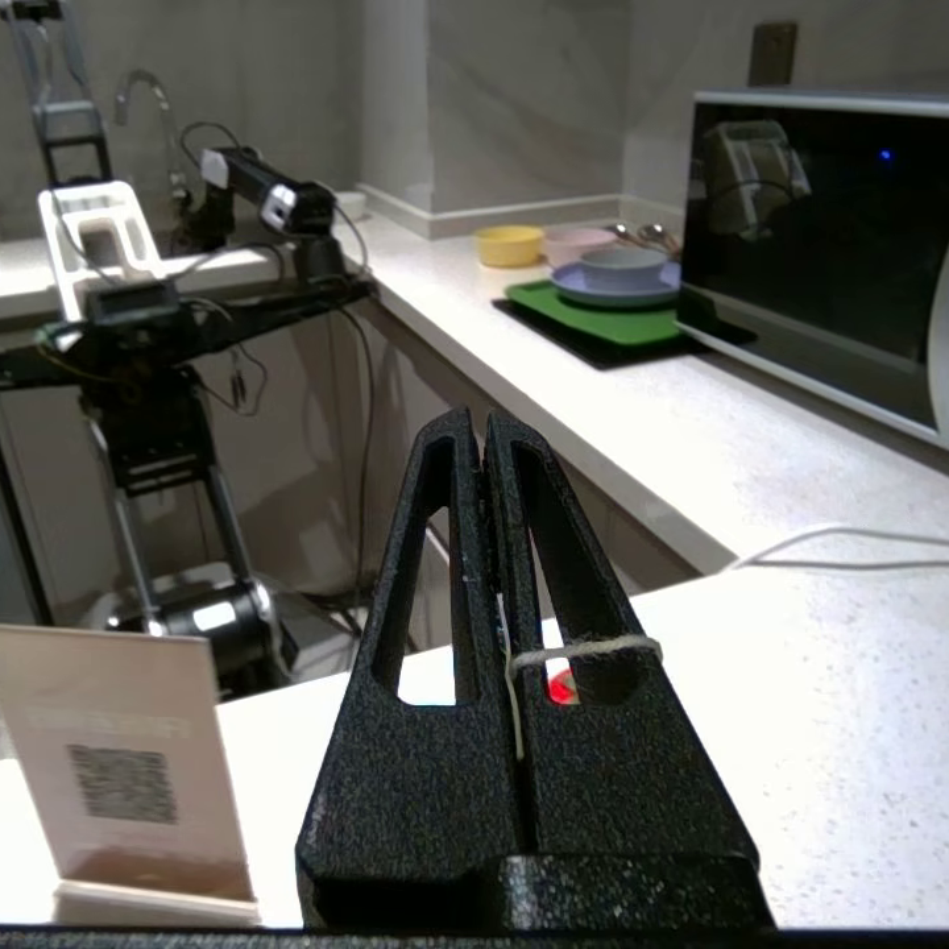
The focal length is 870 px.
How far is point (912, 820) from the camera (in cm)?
41.1
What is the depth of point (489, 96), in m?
1.506
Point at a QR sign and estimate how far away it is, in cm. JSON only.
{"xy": [120, 775], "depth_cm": 36.4}
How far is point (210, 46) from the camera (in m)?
1.869
